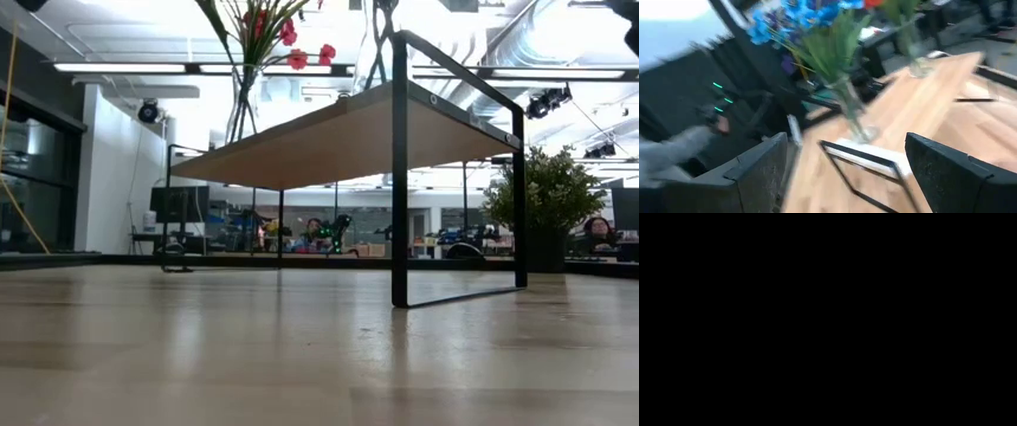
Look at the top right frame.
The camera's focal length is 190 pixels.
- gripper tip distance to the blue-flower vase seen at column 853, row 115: 0.280 m.
